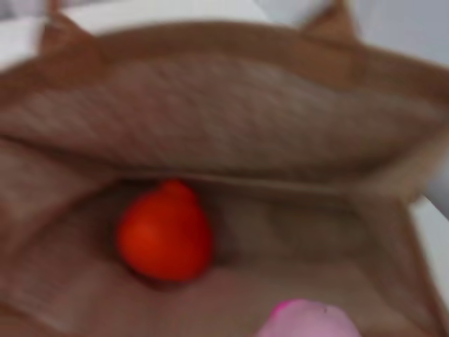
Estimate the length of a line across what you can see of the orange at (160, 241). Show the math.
True size ~ 8.3 cm
Endpoints: (128, 263), (203, 213)
Apparent size = sqrt((203 - 128)**2 + (263 - 213)**2) = 90 px
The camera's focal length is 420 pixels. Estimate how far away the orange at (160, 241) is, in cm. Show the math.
Depth = focal length * true size / apparent size = 420 * 8.3 / 90 = 38.7 cm
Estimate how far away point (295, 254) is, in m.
0.417
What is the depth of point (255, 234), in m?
0.432
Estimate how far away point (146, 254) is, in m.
0.379
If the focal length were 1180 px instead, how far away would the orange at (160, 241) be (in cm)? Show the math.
Depth = focal length * true size / apparent size = 1180 * 8.3 / 90 = 108.8 cm
